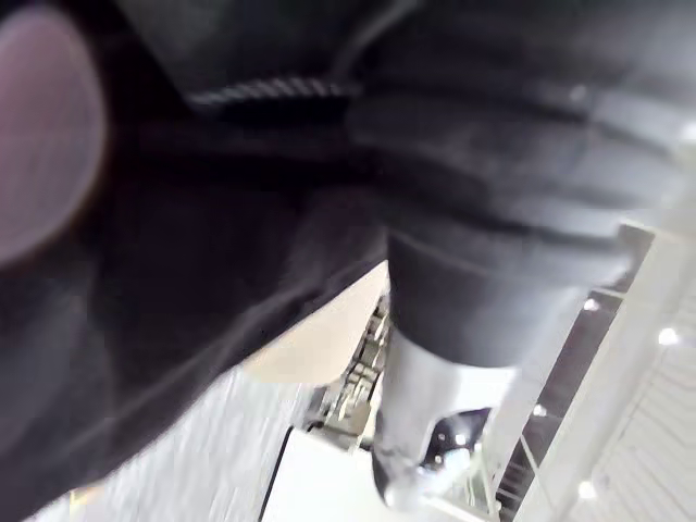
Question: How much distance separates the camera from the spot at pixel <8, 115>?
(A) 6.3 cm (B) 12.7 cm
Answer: B

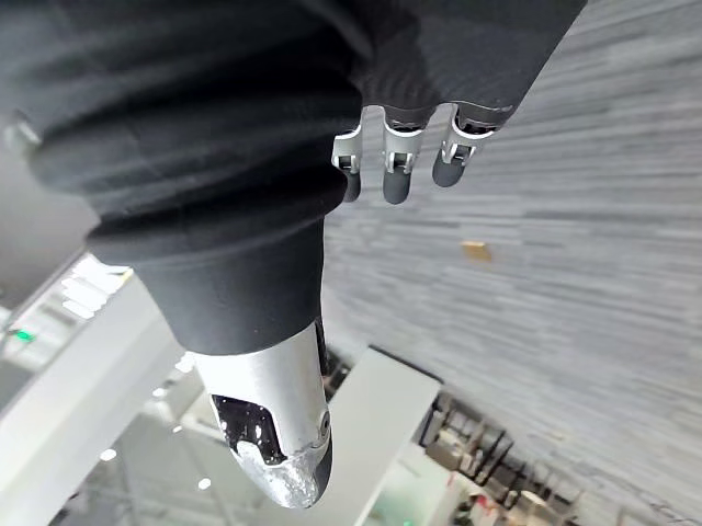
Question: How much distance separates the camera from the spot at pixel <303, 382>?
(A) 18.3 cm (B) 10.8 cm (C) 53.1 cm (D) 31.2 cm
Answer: B

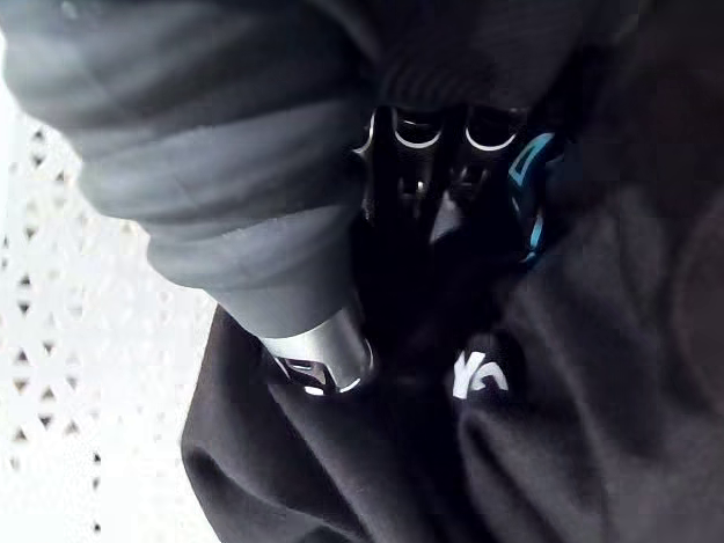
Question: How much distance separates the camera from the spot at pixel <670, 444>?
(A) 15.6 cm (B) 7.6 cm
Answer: B

